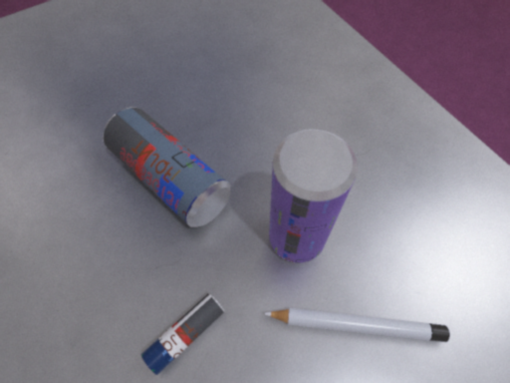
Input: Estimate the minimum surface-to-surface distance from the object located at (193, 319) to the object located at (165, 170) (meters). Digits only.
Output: 0.060
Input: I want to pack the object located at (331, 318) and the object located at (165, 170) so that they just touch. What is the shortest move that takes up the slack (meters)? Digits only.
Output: 0.096
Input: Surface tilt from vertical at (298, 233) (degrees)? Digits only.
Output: 0
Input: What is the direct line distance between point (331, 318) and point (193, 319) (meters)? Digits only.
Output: 0.111
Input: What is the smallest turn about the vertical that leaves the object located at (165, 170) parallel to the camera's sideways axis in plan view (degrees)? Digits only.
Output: 43
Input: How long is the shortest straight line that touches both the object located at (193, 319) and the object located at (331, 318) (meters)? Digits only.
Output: 0.033
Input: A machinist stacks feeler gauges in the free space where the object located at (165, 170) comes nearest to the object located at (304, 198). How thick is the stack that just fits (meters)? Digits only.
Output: 0.046
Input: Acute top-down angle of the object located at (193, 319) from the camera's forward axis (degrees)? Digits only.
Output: 49
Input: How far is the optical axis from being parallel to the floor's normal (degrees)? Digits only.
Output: 28
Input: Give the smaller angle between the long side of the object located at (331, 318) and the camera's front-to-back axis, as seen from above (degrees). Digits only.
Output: 82
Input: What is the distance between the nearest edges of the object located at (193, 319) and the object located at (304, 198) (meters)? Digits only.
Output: 0.068
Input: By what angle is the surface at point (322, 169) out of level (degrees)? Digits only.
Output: 0
